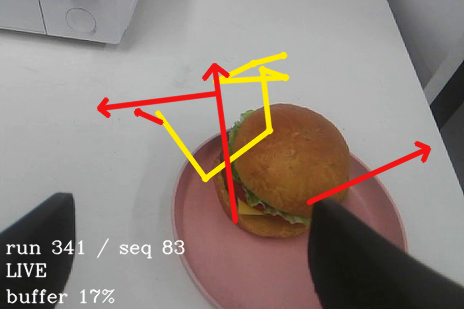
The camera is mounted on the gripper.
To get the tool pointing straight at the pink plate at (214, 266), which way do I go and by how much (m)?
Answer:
right by 0.018 m, down by 0.166 m
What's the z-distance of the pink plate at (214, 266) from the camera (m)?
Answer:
roughly 0.345 m
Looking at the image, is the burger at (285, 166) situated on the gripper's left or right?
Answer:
right
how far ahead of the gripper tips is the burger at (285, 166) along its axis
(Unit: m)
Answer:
roughly 0.181 m
